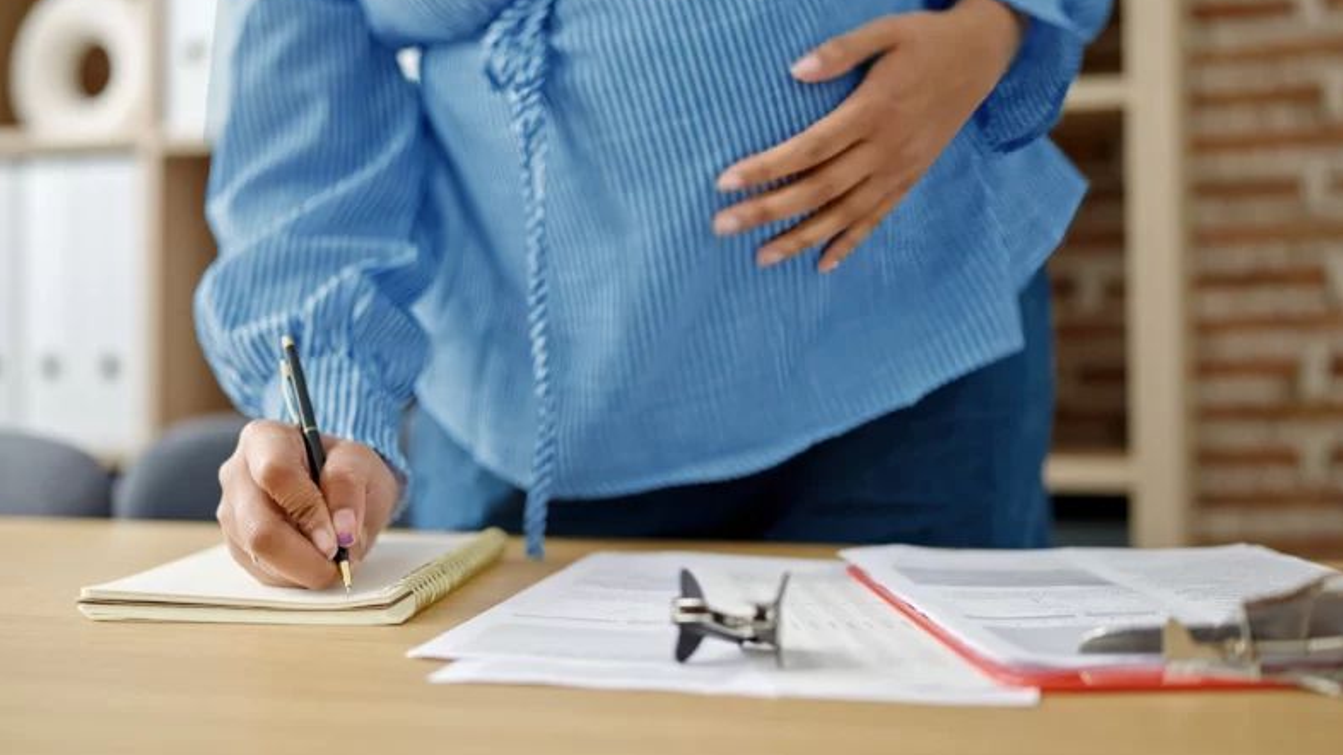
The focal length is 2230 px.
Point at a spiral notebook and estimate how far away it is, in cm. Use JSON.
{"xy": [250, 600], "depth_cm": 101.1}
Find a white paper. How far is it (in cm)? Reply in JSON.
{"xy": [641, 637], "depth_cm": 93.5}
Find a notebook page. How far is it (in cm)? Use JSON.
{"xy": [246, 590], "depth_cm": 103.6}
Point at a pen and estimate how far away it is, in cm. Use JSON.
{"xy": [310, 439], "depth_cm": 105.2}
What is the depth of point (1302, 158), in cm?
232.9
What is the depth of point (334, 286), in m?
1.155
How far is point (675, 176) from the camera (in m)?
1.163
